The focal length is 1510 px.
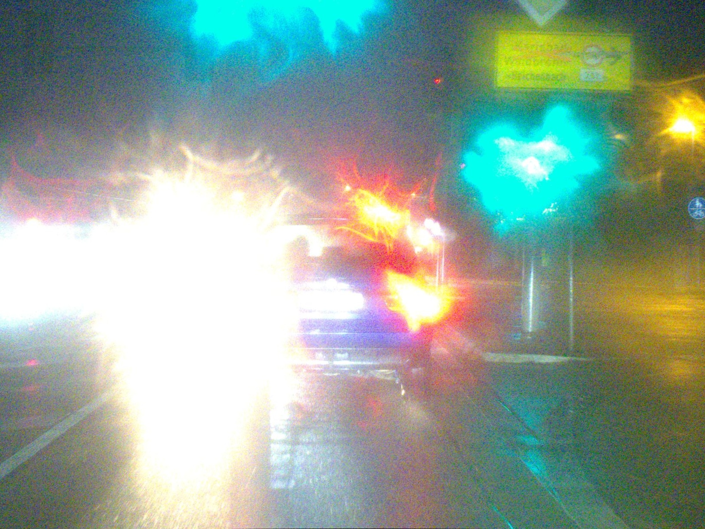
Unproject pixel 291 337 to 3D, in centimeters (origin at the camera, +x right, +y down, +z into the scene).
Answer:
(-51, 60, 1249)

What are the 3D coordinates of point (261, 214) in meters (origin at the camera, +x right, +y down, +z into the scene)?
(-0.75, -0.41, 12.48)

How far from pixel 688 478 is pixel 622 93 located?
13.8 meters

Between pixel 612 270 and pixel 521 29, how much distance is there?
35.5m

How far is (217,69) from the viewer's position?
34.4m

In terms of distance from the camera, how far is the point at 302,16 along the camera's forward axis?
75.2 feet

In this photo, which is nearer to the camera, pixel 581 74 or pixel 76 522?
pixel 76 522

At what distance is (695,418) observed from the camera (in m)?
12.8

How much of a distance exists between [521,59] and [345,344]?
11.3 m

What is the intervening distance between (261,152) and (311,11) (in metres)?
10.8

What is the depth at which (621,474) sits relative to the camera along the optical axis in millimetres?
9917

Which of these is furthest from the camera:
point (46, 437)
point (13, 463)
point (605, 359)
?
point (605, 359)

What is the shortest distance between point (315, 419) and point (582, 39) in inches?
469

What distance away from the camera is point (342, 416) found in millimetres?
12458

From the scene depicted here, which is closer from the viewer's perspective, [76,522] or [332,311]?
[76,522]

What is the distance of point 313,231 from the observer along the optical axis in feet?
41.0

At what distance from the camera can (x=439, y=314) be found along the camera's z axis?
41.4ft

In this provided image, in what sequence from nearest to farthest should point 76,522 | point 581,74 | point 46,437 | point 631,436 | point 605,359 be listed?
point 76,522, point 46,437, point 631,436, point 605,359, point 581,74

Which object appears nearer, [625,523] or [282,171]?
[625,523]

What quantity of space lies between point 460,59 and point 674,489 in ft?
46.8

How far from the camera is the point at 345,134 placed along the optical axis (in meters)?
12.4

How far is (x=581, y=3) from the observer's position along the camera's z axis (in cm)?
2276

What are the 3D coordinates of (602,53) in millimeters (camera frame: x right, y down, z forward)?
(3774, -3153, 22731)
